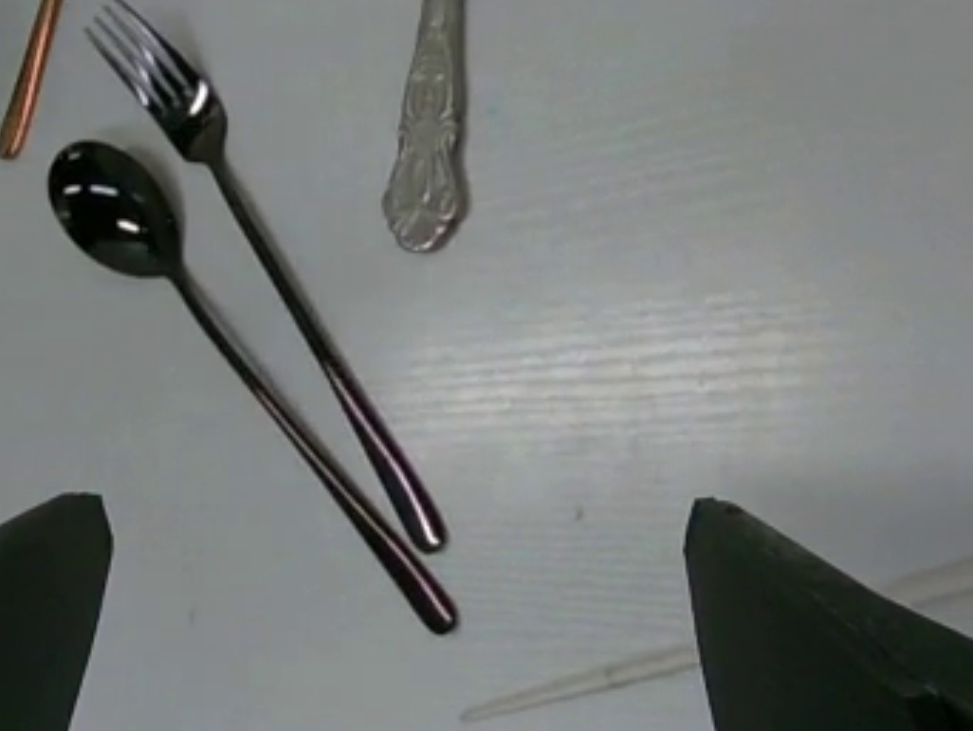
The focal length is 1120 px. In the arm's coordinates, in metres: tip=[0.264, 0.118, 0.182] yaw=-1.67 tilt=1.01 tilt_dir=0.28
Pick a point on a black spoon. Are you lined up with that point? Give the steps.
Black spoon: at (109, 203)
Going straight down, the gripper lands at: (739, 474)
Error right in the image: about -0.199 m
Error up in the image: about 0.086 m
Image right, in the arm's axes = (cos(yaw), sin(yaw)) = (cos(-1.67), sin(-1.67)) = (-0.099, -0.995)
Image up, in the arm's axes = (-sin(yaw), cos(yaw)) = (0.995, -0.099)
Move = error right * image right + error up * image up = -0.199 * (-0.099, -0.995) + 0.086 * (0.995, -0.099) = (0.105, 0.189) m
Target = tip + move = (0.264, 0.118) + (0.105, 0.189) = (0.369, 0.307) m
Distance to move = sqrt(0.105^2 + 0.189^2) = 0.216 m
Lined up (within 0.02 m)? 0.216 >= 0.02, so no
